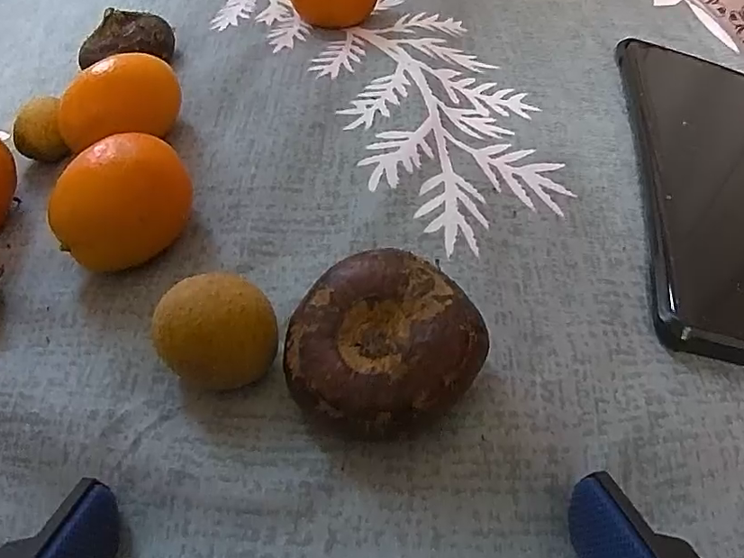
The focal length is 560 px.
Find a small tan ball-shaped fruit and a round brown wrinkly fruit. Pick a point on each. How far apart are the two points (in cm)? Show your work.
Small tan ball-shaped fruit: at (216, 332), depth ≈ 11.6 cm
Round brown wrinkly fruit: at (385, 343), depth ≈ 11.0 cm
Offset in the image plane ≈ 3.6 cm
Depth offset = 11.6 - 11.0 = 0.6 cm
Distance = √(offset in the image plane² + depth offset²) = √(3.6² + 0.6²) = 3.6 cm
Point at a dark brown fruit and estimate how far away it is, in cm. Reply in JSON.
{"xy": [126, 39], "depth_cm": 20.0}
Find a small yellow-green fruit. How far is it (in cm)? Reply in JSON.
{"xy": [40, 129], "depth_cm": 17.2}
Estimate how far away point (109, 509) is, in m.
0.104
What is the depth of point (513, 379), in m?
0.124
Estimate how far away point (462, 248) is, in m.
0.147
